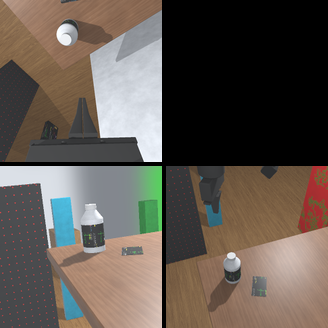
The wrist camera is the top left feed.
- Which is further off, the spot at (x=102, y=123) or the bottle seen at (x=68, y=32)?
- The spot at (x=102, y=123) is further away.
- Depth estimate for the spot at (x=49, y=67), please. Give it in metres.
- Estimated at 1.58 m.
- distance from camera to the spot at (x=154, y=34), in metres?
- Looks like 0.88 m.
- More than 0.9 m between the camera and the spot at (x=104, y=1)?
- Nope.
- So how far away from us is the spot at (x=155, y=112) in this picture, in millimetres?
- 499 mm or so.
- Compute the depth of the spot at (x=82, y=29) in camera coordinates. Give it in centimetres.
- Its depth is about 44 cm.
